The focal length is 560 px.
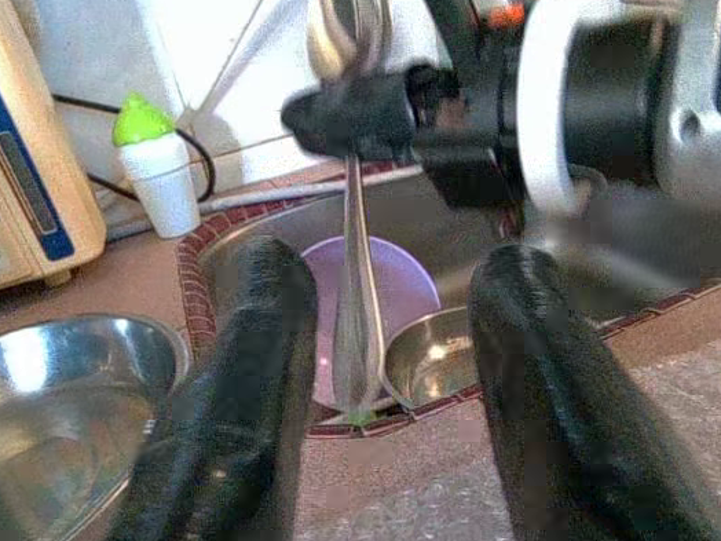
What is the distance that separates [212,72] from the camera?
1.737ft

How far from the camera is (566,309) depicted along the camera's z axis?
82mm

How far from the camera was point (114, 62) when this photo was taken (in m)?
0.497

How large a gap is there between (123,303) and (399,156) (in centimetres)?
24.6

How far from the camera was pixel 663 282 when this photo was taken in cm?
51.1

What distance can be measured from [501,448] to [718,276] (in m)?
0.235

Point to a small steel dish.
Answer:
(438, 355)

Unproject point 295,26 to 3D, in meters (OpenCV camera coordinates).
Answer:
(-0.065, -0.242, 0.547)

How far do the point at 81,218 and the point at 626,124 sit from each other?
0.361 meters

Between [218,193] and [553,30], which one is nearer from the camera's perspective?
[553,30]

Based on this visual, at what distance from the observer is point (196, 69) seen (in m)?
0.524

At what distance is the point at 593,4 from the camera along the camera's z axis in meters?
0.158

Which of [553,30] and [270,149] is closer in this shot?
[553,30]

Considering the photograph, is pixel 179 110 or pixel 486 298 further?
pixel 179 110

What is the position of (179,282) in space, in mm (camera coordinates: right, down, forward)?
(-126, 9, 384)

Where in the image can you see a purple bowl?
(381, 296)

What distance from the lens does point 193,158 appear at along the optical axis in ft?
1.759

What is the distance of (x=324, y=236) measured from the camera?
1.711ft

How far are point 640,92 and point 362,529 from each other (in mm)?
148
